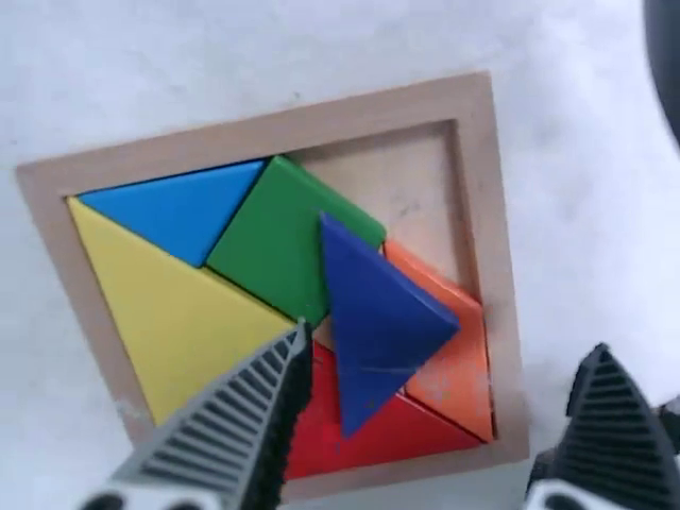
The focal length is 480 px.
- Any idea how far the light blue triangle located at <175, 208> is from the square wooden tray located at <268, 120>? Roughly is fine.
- about 0.03 metres
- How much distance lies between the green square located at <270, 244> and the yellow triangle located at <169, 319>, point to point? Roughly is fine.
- about 0.04 metres
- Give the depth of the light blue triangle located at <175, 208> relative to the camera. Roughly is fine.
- about 0.12 metres
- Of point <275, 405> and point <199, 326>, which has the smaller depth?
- point <275, 405>
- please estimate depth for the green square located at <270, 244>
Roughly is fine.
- about 0.13 metres
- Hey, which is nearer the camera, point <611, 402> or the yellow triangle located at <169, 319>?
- point <611, 402>
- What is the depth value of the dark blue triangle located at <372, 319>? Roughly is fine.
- about 0.13 metres
